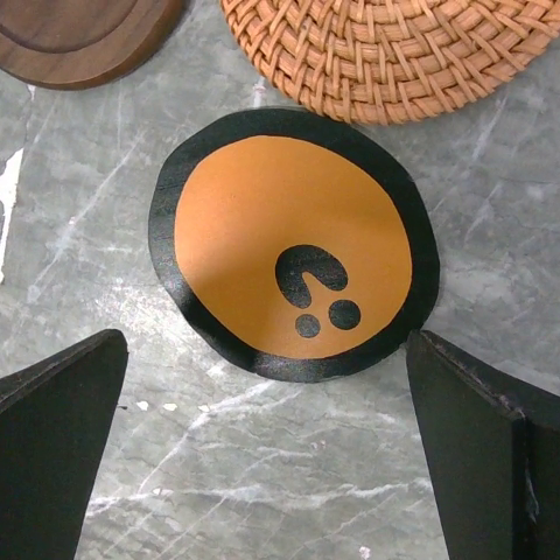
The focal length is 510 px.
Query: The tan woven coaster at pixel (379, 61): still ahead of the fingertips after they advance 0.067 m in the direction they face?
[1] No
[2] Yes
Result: 1
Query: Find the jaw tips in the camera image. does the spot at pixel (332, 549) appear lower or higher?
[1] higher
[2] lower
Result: 2
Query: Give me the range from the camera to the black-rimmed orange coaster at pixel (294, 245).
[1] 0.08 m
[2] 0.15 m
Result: 2
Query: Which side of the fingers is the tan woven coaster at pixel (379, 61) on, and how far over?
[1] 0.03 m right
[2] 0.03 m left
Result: 1
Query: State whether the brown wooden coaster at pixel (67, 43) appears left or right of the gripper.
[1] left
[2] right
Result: 1
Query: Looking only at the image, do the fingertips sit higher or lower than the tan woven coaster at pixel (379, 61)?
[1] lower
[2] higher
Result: 1
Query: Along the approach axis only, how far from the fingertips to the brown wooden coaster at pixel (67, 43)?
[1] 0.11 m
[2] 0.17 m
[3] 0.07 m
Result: 3
